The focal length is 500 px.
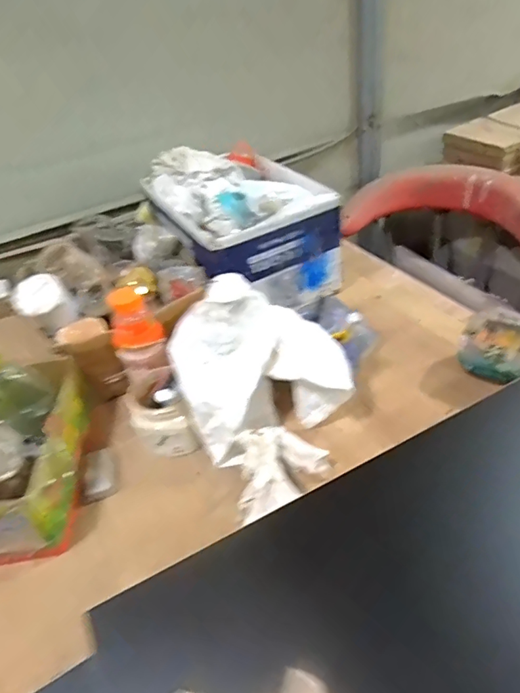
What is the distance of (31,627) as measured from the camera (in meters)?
0.523

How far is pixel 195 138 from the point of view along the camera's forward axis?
1.353 meters

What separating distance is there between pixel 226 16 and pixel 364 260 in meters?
0.699

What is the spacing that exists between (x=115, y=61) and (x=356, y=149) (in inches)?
25.93

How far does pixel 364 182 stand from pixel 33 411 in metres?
1.031

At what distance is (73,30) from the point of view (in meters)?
1.231

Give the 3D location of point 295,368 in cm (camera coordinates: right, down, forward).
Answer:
(4.5, 2.8, 63.3)

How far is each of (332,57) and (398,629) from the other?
3.692ft

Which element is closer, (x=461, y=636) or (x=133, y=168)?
(x=461, y=636)

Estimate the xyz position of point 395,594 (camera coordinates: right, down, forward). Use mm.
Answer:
(161, 295, 591)

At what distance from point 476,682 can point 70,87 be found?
4.851ft

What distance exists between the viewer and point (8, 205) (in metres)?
1.341

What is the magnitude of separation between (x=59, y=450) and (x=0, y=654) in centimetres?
21.1

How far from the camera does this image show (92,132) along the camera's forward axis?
4.436ft

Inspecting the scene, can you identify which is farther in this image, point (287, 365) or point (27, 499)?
point (287, 365)

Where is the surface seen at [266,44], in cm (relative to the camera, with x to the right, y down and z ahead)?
(1.7, -72.4, 119.1)

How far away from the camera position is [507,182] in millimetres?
1129

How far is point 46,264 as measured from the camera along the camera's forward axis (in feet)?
2.733

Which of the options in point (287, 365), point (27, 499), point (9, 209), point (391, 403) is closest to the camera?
point (27, 499)

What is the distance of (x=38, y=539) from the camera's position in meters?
0.551

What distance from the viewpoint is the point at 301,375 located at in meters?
0.630

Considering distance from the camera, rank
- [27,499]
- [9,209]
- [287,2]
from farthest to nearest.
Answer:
[9,209] → [287,2] → [27,499]

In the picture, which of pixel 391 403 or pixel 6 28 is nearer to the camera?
pixel 391 403
